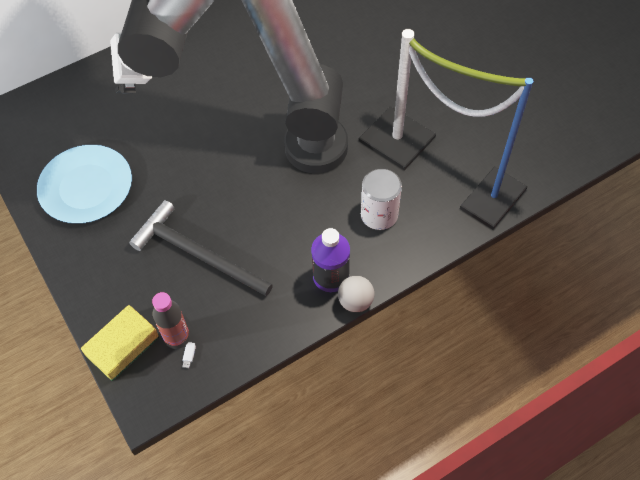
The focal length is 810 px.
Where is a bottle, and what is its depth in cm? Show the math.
Pixel: (170, 321)
Endpoints: (157, 325), (182, 315)
Apparent span = √((182 - 157)² + (325 - 315)²) = 27 px
True span ≈ 4.5 cm
Depth = focal length · true span / apparent span = 810 · 4.5 / 27 = 135.0 cm
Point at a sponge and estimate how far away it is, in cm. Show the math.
Pixel: (120, 342)
Endpoints: (96, 365), (144, 320)
Apparent span = √((144 - 96)² + (365 - 320)²) = 66 px
True span ≈ 11.4 cm
Depth = focal length · true span / apparent span = 810 · 11.4 / 66 = 139.9 cm
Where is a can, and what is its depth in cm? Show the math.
Pixel: (380, 199)
Endpoints: (379, 229), (383, 169)
Apparent span = √((383 - 379)² + (229 - 169)²) = 60 px
True span ≈ 12.1 cm
Depth = focal length · true span / apparent span = 810 · 12.1 / 60 = 163.3 cm
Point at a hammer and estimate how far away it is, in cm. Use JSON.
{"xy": [194, 249], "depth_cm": 154.8}
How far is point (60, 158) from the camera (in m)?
1.67
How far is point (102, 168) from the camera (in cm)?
167.2
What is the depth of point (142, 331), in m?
1.45
